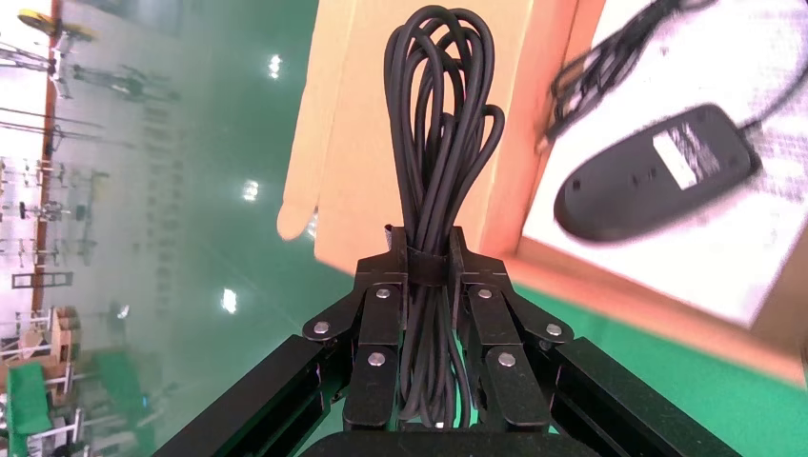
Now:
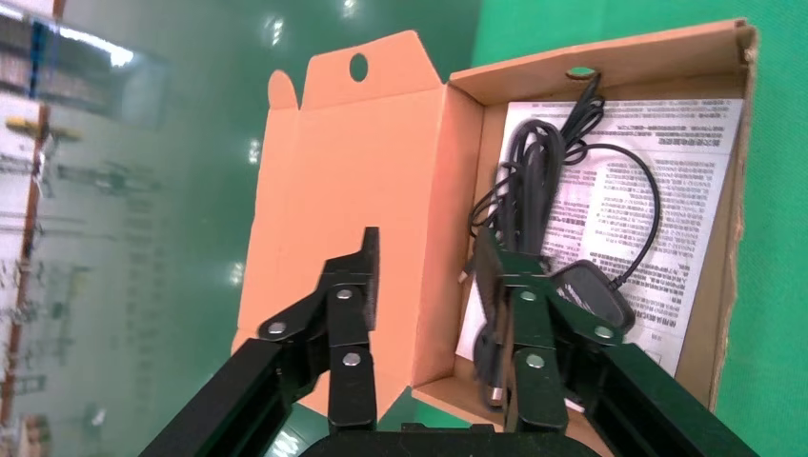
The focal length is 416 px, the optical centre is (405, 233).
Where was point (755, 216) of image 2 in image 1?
out of view
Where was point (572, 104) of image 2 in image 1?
out of view
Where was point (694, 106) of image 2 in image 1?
out of view
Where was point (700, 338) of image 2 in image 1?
out of view
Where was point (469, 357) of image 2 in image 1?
[533, 238]
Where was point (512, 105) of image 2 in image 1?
out of view
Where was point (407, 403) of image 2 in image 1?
hidden
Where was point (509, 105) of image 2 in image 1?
out of view
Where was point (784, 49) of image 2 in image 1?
out of view
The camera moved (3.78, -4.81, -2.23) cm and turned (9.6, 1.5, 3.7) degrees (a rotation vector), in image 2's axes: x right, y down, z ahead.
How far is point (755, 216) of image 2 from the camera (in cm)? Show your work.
Same point in image 1: out of view, so can't triangulate
Estimated depth ~ 21.6 cm
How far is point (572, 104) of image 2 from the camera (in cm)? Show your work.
Same point in image 1: out of view, so can't triangulate
Estimated depth ~ 27.7 cm
